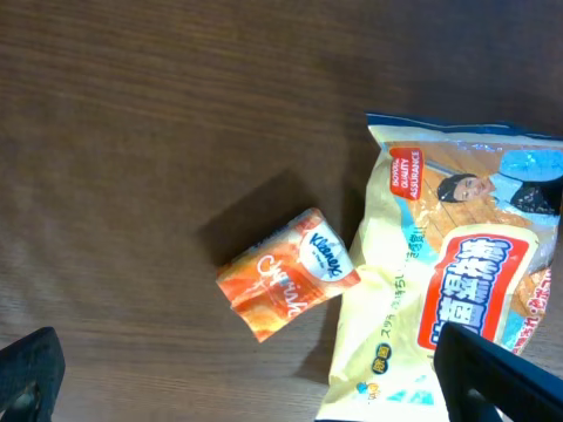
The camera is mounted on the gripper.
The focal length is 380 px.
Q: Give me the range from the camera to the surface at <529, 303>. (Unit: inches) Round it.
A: about 9 inches
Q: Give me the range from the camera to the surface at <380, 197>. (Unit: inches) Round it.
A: about 9 inches
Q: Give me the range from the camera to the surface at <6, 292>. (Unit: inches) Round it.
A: about 9 inches
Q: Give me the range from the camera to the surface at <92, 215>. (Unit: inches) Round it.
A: about 9 inches
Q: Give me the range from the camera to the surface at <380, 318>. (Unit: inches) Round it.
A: about 10 inches
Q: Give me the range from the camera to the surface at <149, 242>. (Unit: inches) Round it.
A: about 10 inches
